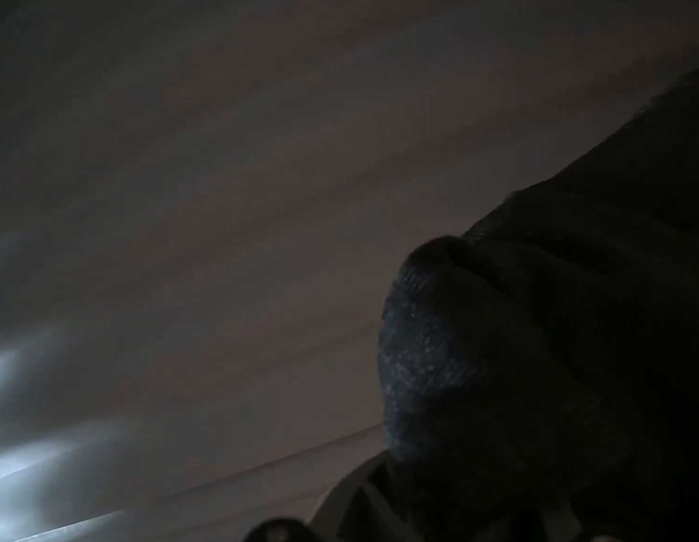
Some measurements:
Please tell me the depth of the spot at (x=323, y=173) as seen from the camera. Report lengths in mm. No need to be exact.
approximately 812 mm
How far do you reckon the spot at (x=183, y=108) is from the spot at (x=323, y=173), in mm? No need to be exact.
approximately 258 mm
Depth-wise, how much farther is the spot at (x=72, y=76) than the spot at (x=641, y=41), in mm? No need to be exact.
approximately 137 mm
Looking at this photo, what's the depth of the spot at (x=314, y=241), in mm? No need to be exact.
approximately 844 mm
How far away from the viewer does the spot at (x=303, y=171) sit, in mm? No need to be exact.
approximately 816 mm
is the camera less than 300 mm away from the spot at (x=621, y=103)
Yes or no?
no
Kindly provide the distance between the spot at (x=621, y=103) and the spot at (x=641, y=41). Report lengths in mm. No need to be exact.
approximately 110 mm
